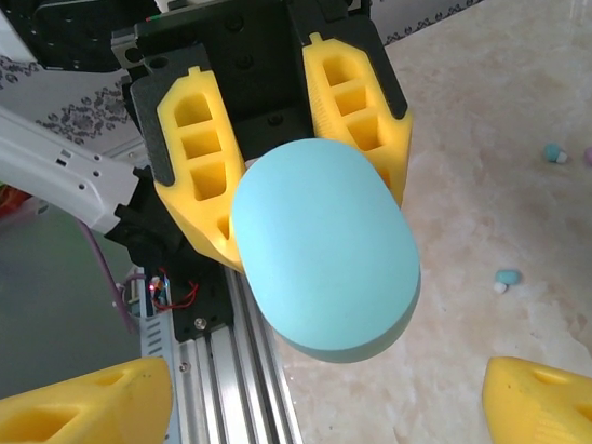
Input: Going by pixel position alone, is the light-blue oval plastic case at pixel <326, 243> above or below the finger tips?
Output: above
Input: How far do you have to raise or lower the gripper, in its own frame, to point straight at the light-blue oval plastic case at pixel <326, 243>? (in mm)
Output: 26 up
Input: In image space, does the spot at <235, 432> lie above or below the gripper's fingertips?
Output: below
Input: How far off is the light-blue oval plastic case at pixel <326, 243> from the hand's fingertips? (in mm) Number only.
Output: 30
